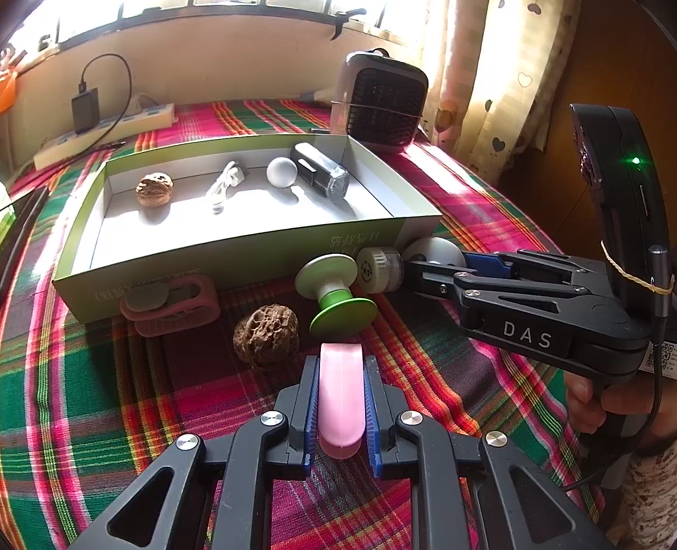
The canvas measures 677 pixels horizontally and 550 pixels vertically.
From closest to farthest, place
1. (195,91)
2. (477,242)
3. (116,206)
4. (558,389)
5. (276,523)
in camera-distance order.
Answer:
(276,523) < (558,389) < (116,206) < (477,242) < (195,91)

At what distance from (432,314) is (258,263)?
10.9cm

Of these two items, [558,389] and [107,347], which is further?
[558,389]

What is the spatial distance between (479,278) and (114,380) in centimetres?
18.5

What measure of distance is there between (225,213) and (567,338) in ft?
0.695

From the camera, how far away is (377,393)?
0.088m

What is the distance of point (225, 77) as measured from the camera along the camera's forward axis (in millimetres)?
407

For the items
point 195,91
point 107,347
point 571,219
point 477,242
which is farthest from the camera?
point 571,219

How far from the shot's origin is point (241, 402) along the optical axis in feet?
0.351

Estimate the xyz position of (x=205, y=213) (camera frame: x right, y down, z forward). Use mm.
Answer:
(-98, -47, 185)

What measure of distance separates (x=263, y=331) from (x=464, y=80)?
0.553m

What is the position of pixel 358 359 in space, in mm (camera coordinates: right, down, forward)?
(8, 35, 111)

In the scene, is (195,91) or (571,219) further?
(571,219)

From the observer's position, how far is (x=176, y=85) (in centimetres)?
36.5

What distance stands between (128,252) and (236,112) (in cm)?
36.1

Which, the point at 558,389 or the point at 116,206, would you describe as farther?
the point at 116,206

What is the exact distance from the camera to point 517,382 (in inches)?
5.63

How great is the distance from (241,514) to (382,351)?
0.368ft

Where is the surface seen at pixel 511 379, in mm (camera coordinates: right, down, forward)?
(111, 65, 144)

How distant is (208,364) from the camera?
11.5 cm

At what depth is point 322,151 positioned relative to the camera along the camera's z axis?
0.868 feet

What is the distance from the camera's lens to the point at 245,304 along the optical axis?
5.62 inches

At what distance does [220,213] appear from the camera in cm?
18.9
